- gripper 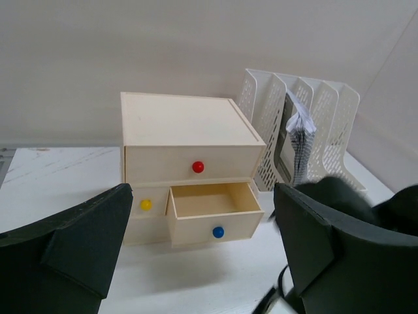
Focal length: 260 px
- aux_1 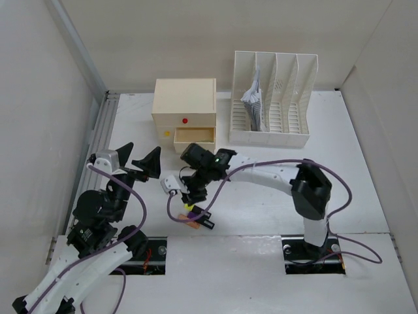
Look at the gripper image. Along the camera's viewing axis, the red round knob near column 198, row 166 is 40.5 cm out.
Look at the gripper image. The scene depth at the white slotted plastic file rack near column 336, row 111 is 73.8 cm.
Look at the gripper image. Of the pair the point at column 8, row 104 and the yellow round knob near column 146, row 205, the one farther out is the point at column 8, row 104.
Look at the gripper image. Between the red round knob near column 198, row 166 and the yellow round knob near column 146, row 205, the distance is 11.1 cm.
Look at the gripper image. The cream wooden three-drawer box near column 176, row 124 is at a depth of 42.1 cm.
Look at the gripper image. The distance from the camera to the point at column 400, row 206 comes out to 22.6 cm.
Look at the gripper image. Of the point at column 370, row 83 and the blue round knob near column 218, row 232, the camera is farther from the point at column 370, row 83.
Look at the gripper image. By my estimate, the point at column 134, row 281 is 44.3 cm from the camera.
